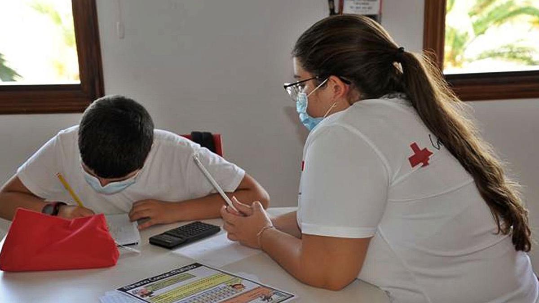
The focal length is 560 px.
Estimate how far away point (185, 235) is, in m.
1.405
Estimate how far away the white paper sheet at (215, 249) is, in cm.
131.6
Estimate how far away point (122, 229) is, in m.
1.463
